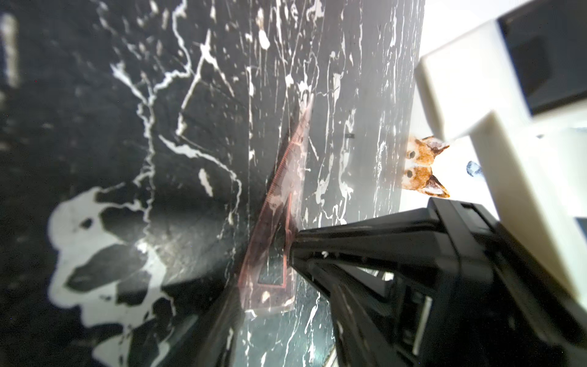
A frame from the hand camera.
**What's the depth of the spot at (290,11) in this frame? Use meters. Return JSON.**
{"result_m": 0.094}

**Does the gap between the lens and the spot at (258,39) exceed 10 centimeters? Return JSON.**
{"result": false}

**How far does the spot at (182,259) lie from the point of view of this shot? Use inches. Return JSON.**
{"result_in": 2.6}

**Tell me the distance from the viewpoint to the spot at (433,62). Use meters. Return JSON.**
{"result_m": 0.068}

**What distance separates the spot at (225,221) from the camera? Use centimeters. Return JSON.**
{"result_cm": 7.9}

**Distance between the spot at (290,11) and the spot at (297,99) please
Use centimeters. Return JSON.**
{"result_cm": 3.6}

